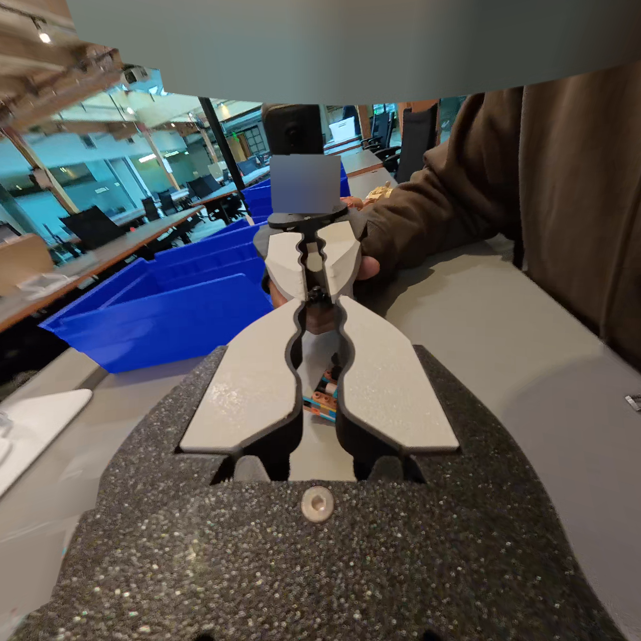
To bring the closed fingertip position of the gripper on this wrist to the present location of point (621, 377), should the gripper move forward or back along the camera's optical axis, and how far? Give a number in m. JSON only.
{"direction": "forward", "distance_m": 0.044}

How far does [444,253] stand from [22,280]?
212.7 centimetres

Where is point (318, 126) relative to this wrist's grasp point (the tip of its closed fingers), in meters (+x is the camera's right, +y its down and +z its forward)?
(-0.001, -0.141, 0.063)

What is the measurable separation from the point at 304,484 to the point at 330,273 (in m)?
0.121

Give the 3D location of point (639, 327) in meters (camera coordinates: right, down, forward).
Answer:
(0.218, 0.005, 0.183)

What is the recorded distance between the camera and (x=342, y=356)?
0.102 meters

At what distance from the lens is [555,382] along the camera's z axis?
7.85 inches

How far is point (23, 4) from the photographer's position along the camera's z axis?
307.6cm

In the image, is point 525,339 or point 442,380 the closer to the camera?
point 442,380

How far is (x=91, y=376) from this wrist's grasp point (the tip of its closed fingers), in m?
0.446

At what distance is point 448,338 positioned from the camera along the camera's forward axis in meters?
0.265

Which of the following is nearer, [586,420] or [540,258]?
[586,420]

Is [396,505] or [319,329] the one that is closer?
[396,505]

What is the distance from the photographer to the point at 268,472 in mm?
205

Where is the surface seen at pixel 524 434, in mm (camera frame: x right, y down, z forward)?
(134, 75, 177)

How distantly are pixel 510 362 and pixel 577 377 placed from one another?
41 mm

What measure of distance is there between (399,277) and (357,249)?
8.91 inches

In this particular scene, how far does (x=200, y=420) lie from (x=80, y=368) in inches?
20.33

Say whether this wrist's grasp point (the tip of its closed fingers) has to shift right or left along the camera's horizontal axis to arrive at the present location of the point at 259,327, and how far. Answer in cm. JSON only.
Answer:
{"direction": "left", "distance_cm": 2.3}

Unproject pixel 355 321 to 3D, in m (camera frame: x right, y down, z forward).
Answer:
(0.014, 0.000, 0.108)

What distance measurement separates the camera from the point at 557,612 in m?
0.038

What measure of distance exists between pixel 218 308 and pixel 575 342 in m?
0.338

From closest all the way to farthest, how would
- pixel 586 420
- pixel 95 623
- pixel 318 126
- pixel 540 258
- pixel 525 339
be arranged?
pixel 95 623
pixel 586 420
pixel 318 126
pixel 525 339
pixel 540 258

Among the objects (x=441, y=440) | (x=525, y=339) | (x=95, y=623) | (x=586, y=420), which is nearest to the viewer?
(x=95, y=623)

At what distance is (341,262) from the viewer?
165 millimetres

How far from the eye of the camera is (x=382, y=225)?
31.9cm

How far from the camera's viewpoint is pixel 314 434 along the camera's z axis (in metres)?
0.222
